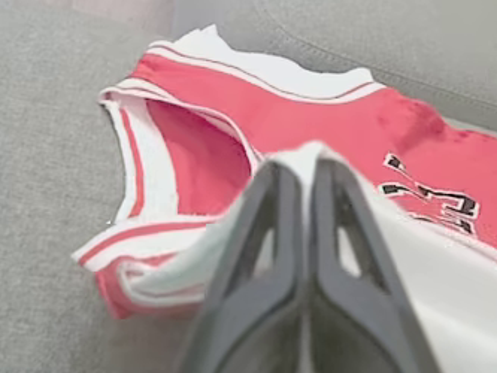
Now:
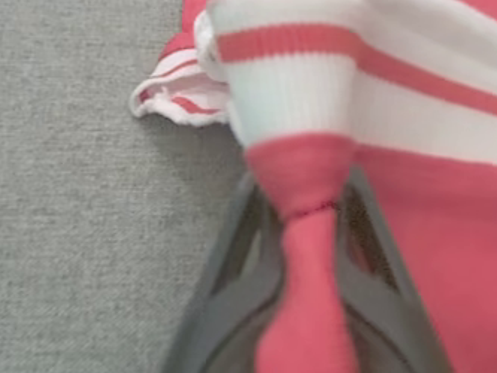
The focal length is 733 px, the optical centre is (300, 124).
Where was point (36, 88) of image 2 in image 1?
[25, 225]
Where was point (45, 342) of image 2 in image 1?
out of view
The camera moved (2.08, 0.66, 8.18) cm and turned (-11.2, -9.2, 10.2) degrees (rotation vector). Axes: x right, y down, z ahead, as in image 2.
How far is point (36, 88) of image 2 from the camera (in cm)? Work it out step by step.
In image 1: (25, 225)
Lens distortion: small
Corrected for the turn = (25, 225) rotated by (11.2, 9.2, -10.2) degrees = (163, 115)
Shift in x = 163 − 36 = 127 px
Pixels from centre = 163 − 300 = -137 px
Depth = (focal length × move right − pixels from centre × move ahead) ÷ shift = (733 × 2.08 − (-137) × 8.18) ÷ 127 = (1524.64 − (-1120.66)) ÷ 127 = 2645.3 ÷ 127 = 20.8 cm
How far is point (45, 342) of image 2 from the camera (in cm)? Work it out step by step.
In image 1: out of view, so can't triangulate
Depth ≈ 15.2 cm
